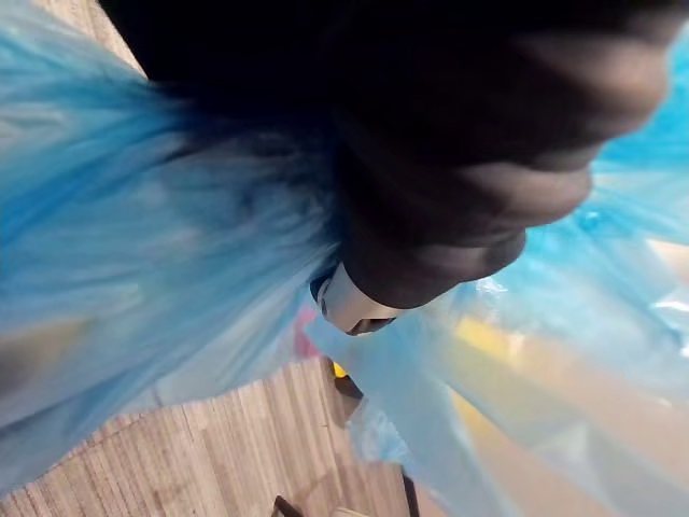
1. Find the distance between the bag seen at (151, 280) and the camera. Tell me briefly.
Estimated at 0.103 m.
